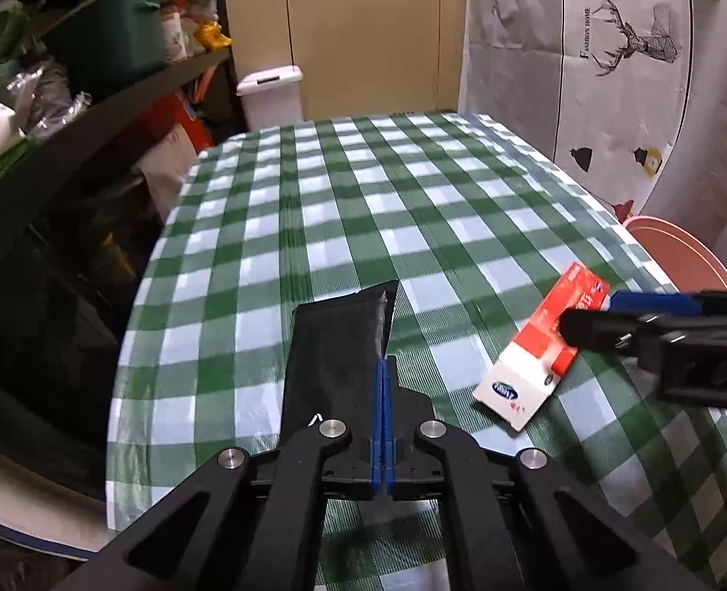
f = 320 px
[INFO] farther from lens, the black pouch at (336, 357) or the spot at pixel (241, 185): the spot at pixel (241, 185)
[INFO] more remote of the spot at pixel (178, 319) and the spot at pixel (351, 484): the spot at pixel (178, 319)
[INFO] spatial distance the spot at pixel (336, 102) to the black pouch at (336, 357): 116.7 centimeters
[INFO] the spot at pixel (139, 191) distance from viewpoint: 39.8 centimeters
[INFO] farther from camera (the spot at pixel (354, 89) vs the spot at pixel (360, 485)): the spot at pixel (354, 89)
